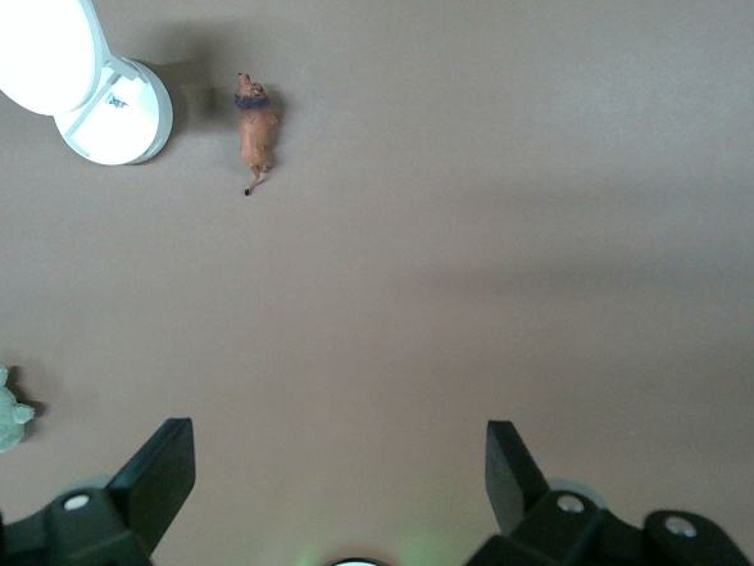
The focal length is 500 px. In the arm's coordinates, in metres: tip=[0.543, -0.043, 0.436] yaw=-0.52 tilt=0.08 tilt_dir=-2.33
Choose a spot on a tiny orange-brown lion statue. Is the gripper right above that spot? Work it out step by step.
Tiny orange-brown lion statue: at (253, 100)
Going straight down, the gripper lands at: (370, 253)
Offset right in the picture: about -0.114 m
Offset up in the picture: about 0.169 m
Picture right, in the arm's axes = (cos(yaw), sin(yaw)) = (cos(-0.52), sin(-0.52)) = (0.868, -0.497)
Picture up, in the arm's axes = (-sin(yaw), cos(yaw)) = (0.497, 0.868)
Move = offset right * picture right + offset up * picture up = -0.114 * (0.868, -0.497) + 0.169 * (0.497, 0.868) = (-0.015, 0.203) m
Goal = tip + move = (0.543, -0.043) + (-0.015, 0.203) = (0.528, 0.160) m
Length of the move = sqrt((-0.015)^2 + 0.203^2) = 0.204 m
Lined up (within 0.02 m)? 0.204 >= 0.02, so no
